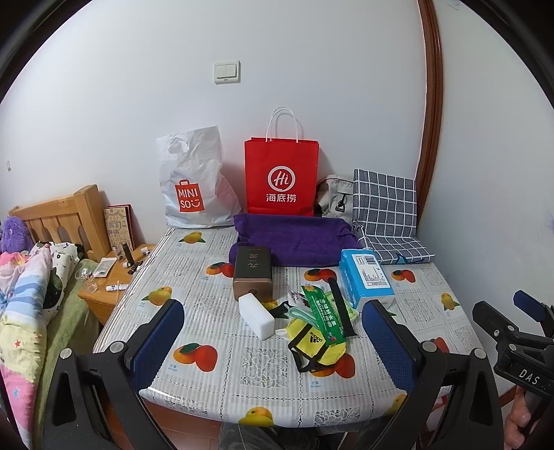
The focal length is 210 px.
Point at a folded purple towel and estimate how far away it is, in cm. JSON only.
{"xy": [294, 239], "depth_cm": 64.5}
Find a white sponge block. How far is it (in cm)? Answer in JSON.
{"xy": [256, 313], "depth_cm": 35.9}
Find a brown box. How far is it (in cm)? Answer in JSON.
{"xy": [253, 273], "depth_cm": 42.7}
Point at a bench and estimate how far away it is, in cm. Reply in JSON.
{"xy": [222, 377], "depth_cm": 29.6}
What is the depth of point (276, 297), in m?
0.460
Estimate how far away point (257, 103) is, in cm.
61.9
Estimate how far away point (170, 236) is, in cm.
63.5
